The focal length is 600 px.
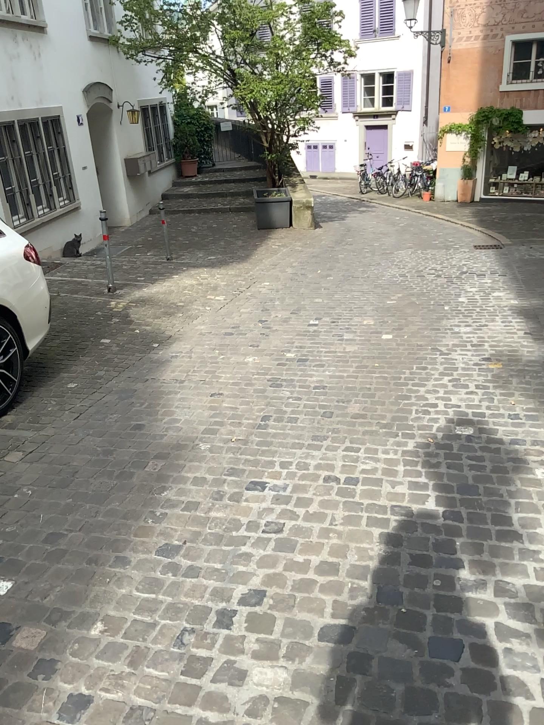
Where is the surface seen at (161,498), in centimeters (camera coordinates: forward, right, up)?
(275, -50, -66)

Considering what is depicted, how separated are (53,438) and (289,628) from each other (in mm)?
1979

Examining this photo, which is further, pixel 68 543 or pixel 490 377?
pixel 490 377

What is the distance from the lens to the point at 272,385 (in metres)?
3.99

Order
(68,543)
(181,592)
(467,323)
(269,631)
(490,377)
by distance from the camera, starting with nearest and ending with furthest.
(269,631)
(181,592)
(68,543)
(490,377)
(467,323)

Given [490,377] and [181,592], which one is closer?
[181,592]

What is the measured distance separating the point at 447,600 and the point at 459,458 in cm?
100

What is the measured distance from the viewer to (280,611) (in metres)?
2.02

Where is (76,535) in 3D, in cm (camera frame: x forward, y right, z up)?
(251, -81, -75)

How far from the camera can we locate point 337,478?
2816 mm

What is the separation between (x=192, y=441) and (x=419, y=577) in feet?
5.02

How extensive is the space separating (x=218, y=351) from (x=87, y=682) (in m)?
3.08

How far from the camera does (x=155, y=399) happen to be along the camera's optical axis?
12.7 feet

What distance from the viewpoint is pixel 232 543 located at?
2.40m

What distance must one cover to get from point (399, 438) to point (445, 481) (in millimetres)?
461

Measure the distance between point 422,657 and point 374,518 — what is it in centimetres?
73

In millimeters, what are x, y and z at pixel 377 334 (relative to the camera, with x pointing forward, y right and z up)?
(4855, 854, 164)

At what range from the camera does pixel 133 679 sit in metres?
1.80

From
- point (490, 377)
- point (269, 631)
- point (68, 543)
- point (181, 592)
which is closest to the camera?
point (269, 631)

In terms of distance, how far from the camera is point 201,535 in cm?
246

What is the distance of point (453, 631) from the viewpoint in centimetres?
189

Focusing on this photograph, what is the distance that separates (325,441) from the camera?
126 inches

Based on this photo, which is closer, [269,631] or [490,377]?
[269,631]
